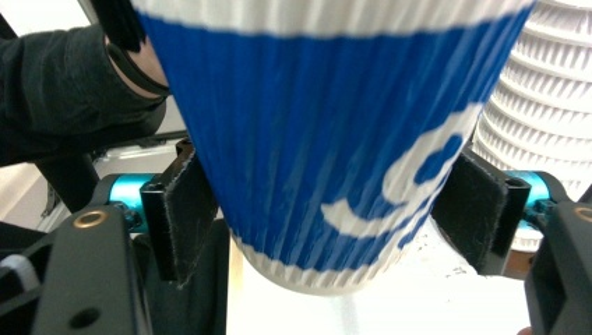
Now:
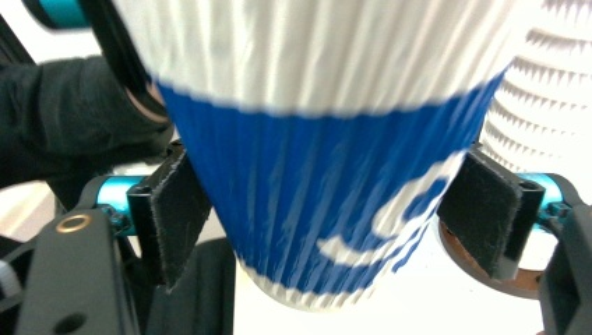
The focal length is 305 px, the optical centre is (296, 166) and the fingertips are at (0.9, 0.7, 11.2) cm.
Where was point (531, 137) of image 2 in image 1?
[528, 141]
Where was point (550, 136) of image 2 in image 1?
[549, 140]
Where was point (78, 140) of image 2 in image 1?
[65, 118]
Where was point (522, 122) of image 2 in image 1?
[521, 126]
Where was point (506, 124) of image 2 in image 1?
[502, 128]
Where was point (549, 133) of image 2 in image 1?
[547, 137]
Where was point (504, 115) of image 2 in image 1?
[501, 118]
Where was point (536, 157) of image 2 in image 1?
[534, 160]
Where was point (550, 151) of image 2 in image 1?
[549, 154]
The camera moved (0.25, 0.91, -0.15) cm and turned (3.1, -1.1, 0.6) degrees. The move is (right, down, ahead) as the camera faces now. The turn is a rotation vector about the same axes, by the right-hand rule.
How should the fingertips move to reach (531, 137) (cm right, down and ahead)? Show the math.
Match in image 1: (528, 141)
Lens distortion: small
Corrected for the turn = (528, 141) rotated by (-3.1, 1.1, -0.6) degrees = (536, 155)
Shift in y = 155 - 137 = 18 px
Pixels from centre = 155 - 166 = -11 px
Depth = (focal length × move down - pixels from centre × move ahead) / shift = (305 × 0.91 - (-11) × (-0.15)) / 18 = (277.55 - 1.65) / 18 = 275.9 / 18 = 15.3 cm
Right of the camera = (x - centre x) × depth / focal length = (531 - 296) × 15.3 / 305 = 11.8 cm
Down from the camera = (y - centre y) × depth / focal length = (137 - 166) × 15.3 / 305 = -1.5 cm
From the fingertips = (right, down, depth) - fingertips = (11.8, -1.5, 15.3) - (0.9, 0.7, 11.2) = (10.9, -2.2, 4.1) cm
Between the fingers? no
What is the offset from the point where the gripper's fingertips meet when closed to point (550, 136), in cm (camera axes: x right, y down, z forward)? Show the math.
Match in image 1: (549, 140)
Lens distortion: small
Corrected for the turn = (549, 140) rotated by (-3.1, 1.1, -0.6) degrees = (558, 154)
Shift in y = 154 - 136 = 18 px
Pixels from centre = 154 - 166 = -12 px
Depth = (focal length × move down - pixels from centre × move ahead) / shift = (305 × 0.91 - (-12) × (-0.15)) / 18 = (277.55 - 1.8) / 18 = 275.75 / 18 = 15.3 cm
Right of the camera ≈ 12.9 cm
Down from the camera ≈ -1.6 cm
From the fingertips = (right, down, depth) - fingertips = (12.9, -1.6, 15.3) - (0.9, 0.7, 11.2) = (12.0, -2.3, 4.1) cm
Between the fingers? no
